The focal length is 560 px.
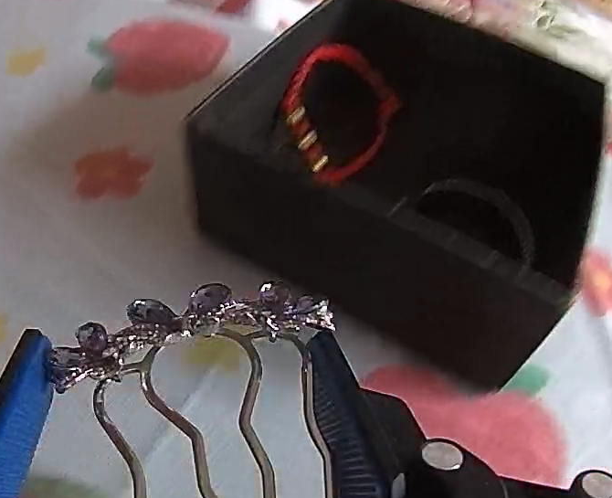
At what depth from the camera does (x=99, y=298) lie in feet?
0.623

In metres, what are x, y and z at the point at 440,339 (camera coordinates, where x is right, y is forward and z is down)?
(0.043, 0.174, 0.029)

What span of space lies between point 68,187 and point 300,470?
0.149 metres

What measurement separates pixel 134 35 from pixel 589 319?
0.281 meters

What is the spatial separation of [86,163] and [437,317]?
161mm

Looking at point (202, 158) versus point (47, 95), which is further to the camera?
point (47, 95)

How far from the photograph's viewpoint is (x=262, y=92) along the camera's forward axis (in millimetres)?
206

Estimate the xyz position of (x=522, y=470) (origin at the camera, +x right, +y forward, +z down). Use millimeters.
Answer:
(74, 165, 71)

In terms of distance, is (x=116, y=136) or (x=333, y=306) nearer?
(x=333, y=306)

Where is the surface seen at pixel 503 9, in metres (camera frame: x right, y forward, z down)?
(0.399, 0.963, -0.437)

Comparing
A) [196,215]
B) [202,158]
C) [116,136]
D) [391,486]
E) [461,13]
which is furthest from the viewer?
[461,13]

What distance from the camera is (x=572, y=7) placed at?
99.7 centimetres

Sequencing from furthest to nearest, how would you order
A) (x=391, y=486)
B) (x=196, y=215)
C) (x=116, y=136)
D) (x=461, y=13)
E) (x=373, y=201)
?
1. (x=461, y=13)
2. (x=116, y=136)
3. (x=196, y=215)
4. (x=373, y=201)
5. (x=391, y=486)

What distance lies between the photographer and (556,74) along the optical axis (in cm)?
21.4

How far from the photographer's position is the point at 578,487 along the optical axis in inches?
2.96

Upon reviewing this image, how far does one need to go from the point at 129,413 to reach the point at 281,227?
76 mm

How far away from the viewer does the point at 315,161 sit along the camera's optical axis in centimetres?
22.6

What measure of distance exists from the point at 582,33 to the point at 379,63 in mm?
912

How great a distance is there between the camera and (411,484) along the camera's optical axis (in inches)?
3.15

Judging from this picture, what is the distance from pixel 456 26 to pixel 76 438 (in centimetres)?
21.7

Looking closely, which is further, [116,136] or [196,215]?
[116,136]

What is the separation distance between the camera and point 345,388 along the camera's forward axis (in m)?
0.101

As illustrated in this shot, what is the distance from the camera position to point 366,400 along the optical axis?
0.318ft
